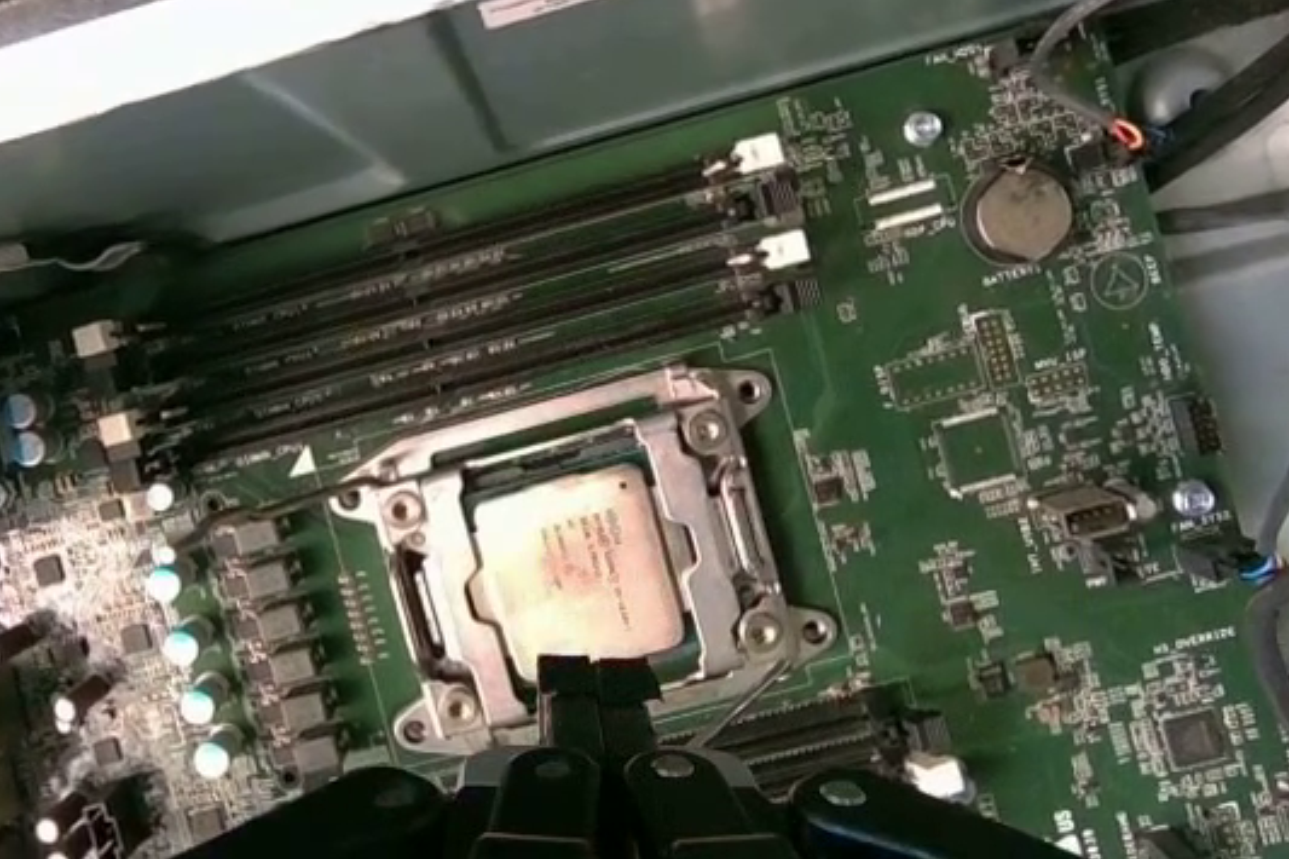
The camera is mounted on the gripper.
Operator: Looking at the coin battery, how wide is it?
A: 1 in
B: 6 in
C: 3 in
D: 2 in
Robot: A
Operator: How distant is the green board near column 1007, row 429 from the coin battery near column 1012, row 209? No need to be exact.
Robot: 2 in.
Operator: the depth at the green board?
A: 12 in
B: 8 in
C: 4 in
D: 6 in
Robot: B
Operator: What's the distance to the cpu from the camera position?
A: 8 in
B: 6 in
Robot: A
